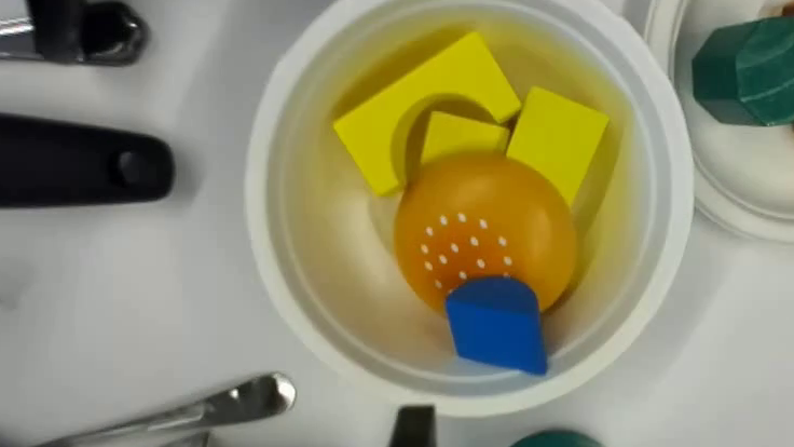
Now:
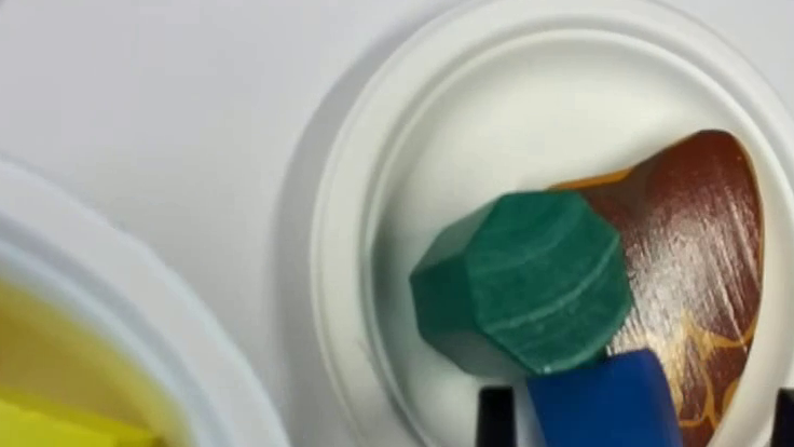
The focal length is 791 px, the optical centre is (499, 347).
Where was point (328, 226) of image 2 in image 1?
[653, 33]
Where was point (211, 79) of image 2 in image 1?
out of view
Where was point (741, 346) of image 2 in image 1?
out of view
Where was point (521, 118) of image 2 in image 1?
out of view
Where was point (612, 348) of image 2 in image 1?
out of view
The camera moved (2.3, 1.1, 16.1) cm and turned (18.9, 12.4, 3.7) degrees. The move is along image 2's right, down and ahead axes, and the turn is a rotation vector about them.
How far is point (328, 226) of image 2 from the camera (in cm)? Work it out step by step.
Same point in image 1: (653, 33)
Lens distortion: small
Corrected for the turn = (653, 33) rotated by (-18.9, -12.4, -3.7) degrees = (463, 309)
Shift in x = 463 − 328 = 135 px
Pixels from centre = 463 − 499 = -36 px
Depth = (focal length × move right − pixels from centre × move ahead) ÷ shift = (791 × 2.3 − (-36) × 16.1) ÷ 135 = (1819.3 − (-579.6)) ÷ 135 = 2398.9 ÷ 135 = 17.8 cm
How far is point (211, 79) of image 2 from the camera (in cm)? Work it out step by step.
Same point in image 1: out of view, so can't triangulate
Depth by eye ≈ 17.8 cm
